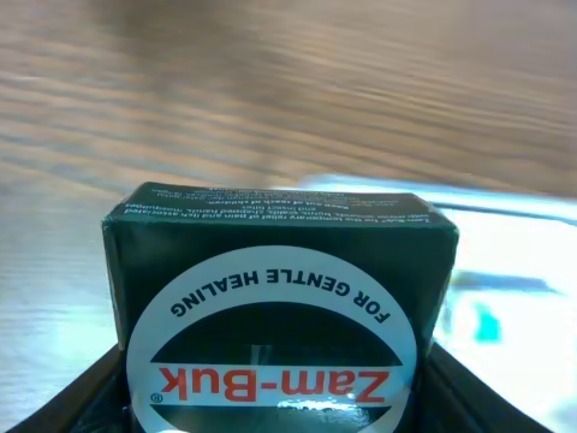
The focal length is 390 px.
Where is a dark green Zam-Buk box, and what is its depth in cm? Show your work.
Position in the image: (279, 284)
Edges: (116, 307), (439, 307)
Size in the image = 439 - 116 = 323 px
Real size ≈ 5.9 cm
Distance = focal length · real size / size in the image = 390 · 5.9 / 323 = 7.1 cm
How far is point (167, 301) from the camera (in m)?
0.07
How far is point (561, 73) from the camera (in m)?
0.36
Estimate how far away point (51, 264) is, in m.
0.25
